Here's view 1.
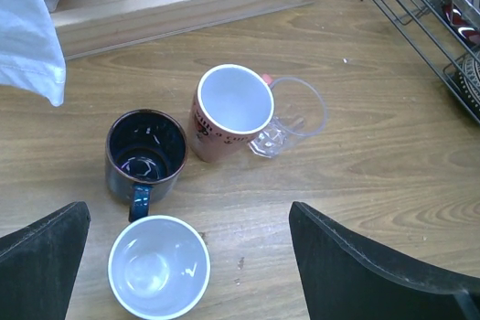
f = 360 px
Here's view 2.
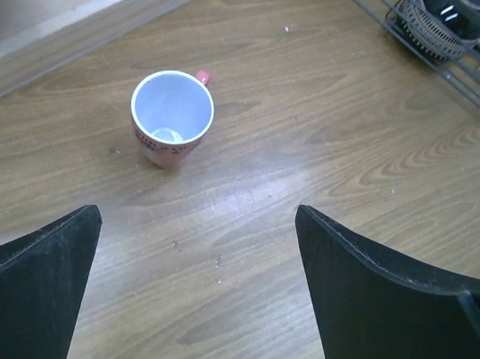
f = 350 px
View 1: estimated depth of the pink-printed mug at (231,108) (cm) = 35
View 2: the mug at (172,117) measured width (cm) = 7
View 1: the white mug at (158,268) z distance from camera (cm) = 31
